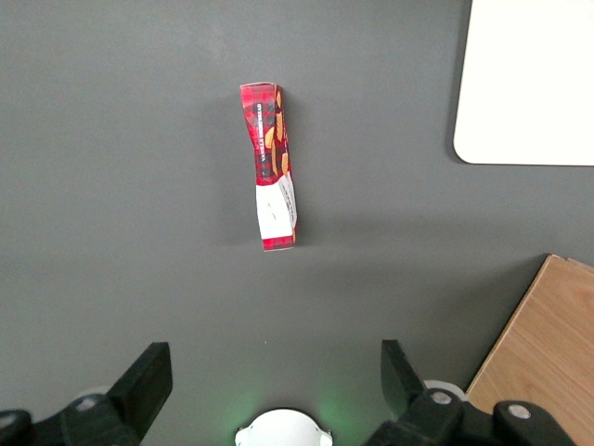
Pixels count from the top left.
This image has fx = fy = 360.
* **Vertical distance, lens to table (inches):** 21.9
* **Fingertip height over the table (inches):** 16.3
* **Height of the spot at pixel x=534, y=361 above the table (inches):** 3.8
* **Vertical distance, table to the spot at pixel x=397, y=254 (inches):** 0.0
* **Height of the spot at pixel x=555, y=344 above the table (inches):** 4.3
